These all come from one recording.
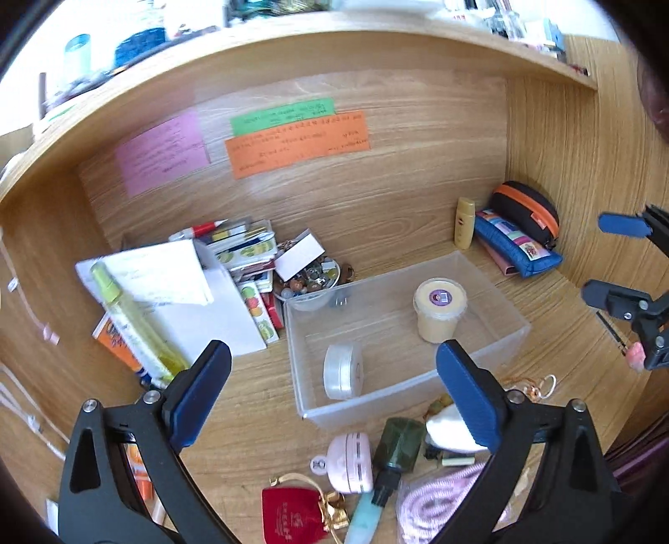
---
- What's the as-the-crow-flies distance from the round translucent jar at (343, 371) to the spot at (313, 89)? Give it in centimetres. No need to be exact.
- 36 centimeters
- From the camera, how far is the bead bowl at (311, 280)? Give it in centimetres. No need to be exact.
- 37 centimeters
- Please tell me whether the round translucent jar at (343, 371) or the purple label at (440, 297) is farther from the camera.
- the purple label
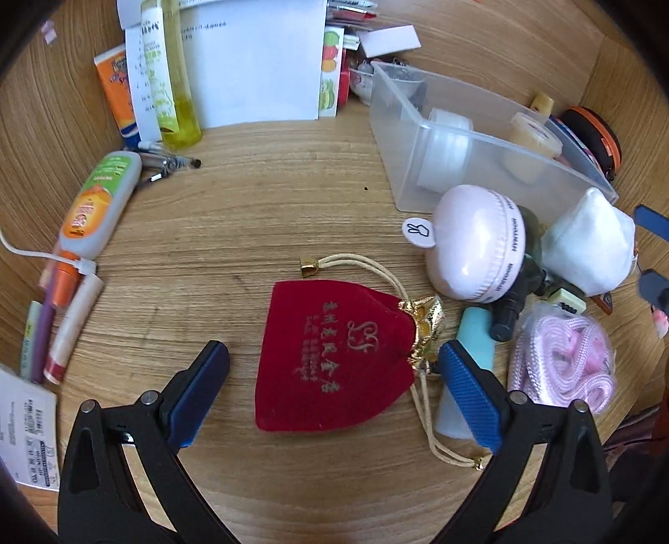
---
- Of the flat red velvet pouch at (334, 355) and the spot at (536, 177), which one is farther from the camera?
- the spot at (536, 177)
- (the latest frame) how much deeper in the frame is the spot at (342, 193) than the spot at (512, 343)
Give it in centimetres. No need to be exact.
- 6 centimeters
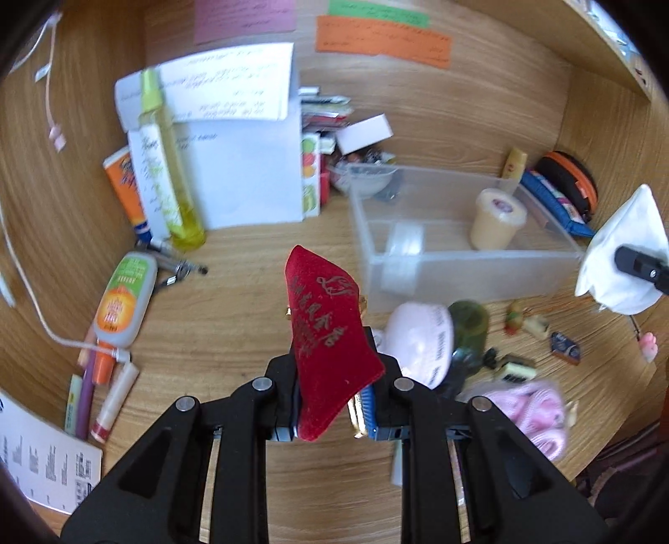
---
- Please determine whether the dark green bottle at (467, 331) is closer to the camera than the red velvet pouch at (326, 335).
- no
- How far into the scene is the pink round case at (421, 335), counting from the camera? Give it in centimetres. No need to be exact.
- 15 centimeters
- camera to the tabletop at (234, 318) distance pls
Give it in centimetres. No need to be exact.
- 22 centimeters
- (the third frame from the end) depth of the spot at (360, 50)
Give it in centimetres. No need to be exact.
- 27 centimeters
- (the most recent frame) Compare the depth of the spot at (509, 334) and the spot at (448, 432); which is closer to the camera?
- the spot at (448, 432)
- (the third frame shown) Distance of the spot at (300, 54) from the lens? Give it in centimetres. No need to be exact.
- 27 centimeters
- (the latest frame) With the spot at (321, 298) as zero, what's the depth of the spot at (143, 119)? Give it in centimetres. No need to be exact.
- 7 centimeters
